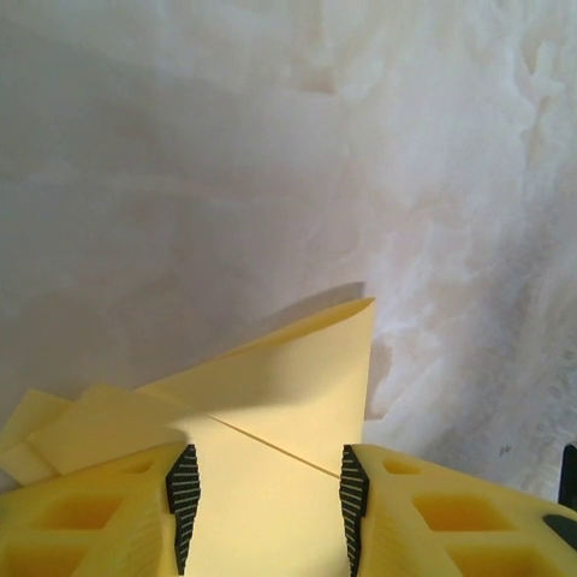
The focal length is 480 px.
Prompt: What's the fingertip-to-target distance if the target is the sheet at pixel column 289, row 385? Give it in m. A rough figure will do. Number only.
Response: 0.02

